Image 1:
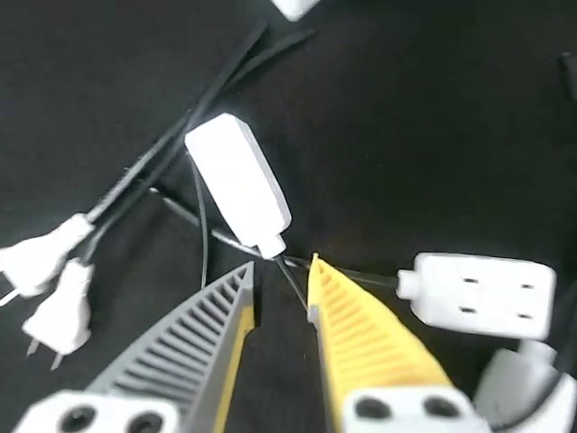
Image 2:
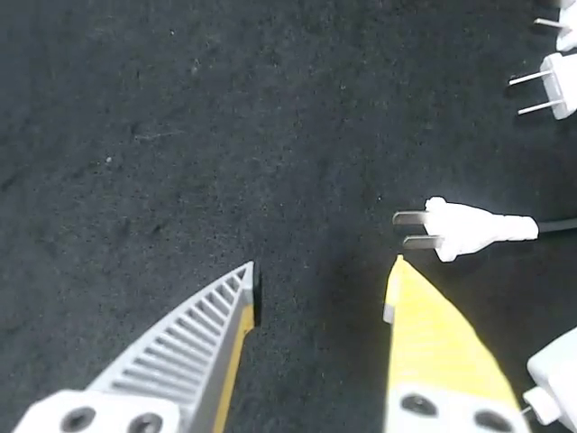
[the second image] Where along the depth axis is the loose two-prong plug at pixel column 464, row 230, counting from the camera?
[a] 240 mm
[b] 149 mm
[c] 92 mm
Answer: [b] 149 mm
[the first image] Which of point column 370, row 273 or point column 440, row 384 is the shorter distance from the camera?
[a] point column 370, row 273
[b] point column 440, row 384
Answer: [b] point column 440, row 384
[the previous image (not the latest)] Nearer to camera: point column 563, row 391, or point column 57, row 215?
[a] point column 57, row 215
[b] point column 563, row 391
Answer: [b] point column 563, row 391
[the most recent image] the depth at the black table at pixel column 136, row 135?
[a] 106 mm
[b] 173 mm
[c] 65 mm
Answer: [b] 173 mm
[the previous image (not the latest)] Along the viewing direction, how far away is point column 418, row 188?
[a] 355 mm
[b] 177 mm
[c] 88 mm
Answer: [b] 177 mm
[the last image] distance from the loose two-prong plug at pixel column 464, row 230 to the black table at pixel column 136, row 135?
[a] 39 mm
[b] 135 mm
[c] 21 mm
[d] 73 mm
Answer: [b] 135 mm
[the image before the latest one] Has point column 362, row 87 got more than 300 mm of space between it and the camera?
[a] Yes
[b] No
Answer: [b] No
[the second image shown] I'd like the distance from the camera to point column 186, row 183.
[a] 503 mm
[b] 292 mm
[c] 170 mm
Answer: [c] 170 mm
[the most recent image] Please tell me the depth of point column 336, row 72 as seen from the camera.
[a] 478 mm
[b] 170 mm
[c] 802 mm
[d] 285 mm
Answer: [b] 170 mm
